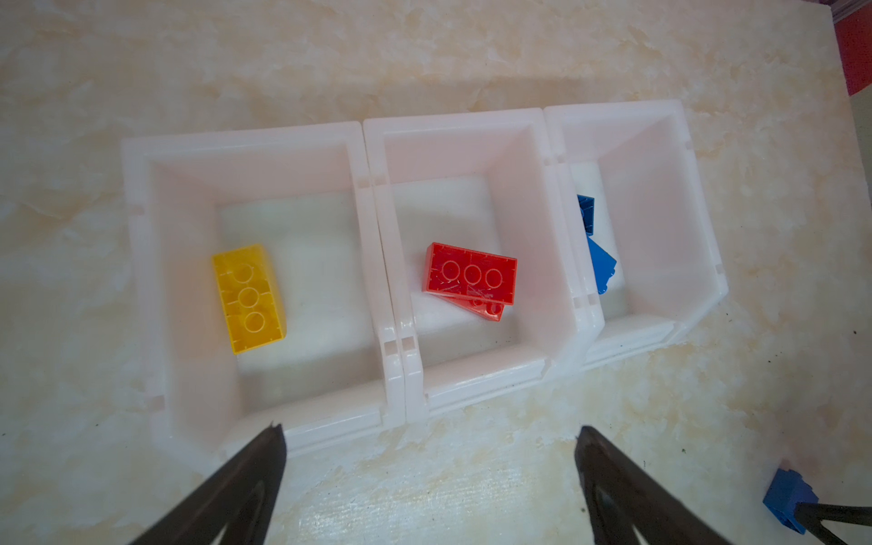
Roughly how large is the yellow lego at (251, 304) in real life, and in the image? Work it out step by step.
Actual size ~ 6.3 cm
Edges: (239, 248), (261, 345)
Apparent size = sqrt((261 - 239)**2 + (345 - 248)**2) = 99 px
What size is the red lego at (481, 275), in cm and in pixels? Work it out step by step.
Actual size ~ 6.5 cm
Edges: (426, 267), (515, 280)
Apparent size = sqrt((515 - 426)**2 + (280 - 267)**2) = 90 px
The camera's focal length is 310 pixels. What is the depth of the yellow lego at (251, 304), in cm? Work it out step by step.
Depth = focal length * actual size / apparent size = 310 * 6.3 / 99 = 19.7 cm
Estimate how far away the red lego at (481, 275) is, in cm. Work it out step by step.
Depth = focal length * actual size / apparent size = 310 * 6.5 / 90 = 22.4 cm
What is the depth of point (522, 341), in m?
0.262
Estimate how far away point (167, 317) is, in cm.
14.9
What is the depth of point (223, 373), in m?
0.198
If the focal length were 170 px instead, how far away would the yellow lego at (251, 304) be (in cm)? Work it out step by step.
Depth = focal length * actual size / apparent size = 170 * 6.3 / 99 = 10.8 cm
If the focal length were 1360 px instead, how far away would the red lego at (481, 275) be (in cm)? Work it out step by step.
Depth = focal length * actual size / apparent size = 1360 * 6.5 / 90 = 98.2 cm
